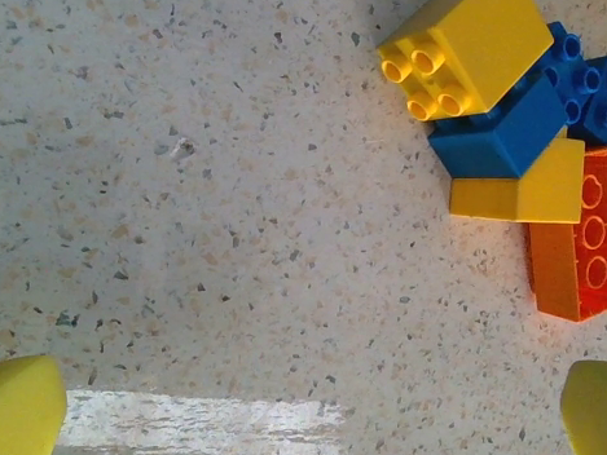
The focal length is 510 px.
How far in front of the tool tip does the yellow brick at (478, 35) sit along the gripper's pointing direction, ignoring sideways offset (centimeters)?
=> 8.9 cm or so.
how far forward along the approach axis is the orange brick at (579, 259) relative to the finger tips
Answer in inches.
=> 3.8 in ahead.
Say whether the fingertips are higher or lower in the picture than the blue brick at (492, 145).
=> The fingertips are lower in the picture.
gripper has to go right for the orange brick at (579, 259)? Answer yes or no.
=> Yes
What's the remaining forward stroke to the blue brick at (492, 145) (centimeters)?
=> It's 8.2 cm.
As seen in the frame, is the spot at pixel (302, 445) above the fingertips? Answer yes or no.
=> No.
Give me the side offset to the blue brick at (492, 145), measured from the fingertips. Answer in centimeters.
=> It's 5.6 cm right.
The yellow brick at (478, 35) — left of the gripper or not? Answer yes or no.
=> No
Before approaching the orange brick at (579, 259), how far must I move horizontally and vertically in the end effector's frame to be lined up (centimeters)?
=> It's 10.3 cm right and 3.6 cm down in the gripper's frame.
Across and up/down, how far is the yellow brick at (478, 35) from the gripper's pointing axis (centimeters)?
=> You'd move 4.9 cm right and 4.8 cm up.
